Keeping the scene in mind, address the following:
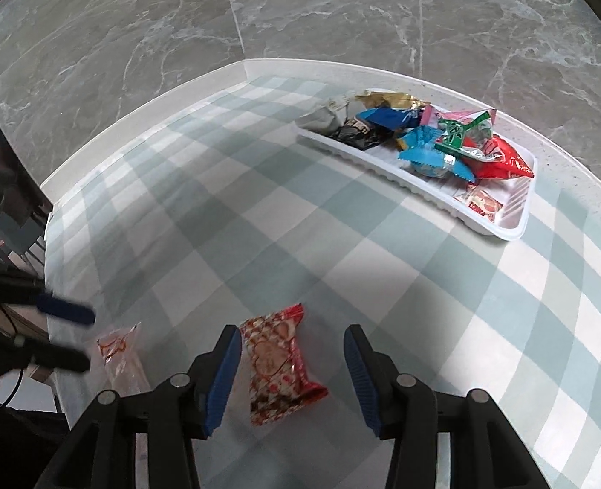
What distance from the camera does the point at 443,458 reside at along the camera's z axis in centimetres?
9.9

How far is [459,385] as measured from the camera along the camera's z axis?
12.6 centimetres

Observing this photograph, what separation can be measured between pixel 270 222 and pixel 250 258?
0.04 meters

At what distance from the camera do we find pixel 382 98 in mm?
266

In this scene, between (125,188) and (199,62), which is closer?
(125,188)

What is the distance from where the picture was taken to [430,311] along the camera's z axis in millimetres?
162

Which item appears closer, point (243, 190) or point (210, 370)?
point (210, 370)

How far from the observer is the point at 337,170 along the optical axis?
0.27 metres

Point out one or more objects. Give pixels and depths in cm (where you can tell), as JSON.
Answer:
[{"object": "white tray", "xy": [418, 190]}, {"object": "red patterned snack packet", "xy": [278, 365], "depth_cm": 13.7}]

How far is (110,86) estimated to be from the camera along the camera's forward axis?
0.36 meters

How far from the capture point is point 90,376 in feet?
0.49

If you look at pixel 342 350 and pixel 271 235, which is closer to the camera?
pixel 342 350

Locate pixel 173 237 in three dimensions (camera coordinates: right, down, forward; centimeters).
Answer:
(-12.6, -0.8, 24.0)

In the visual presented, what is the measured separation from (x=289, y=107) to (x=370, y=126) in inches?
7.45

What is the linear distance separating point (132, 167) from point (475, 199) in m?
0.48

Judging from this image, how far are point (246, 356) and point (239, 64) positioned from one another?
0.66 metres

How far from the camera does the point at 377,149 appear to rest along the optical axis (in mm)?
279

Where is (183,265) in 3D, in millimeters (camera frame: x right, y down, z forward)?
(-104, 17, 217)
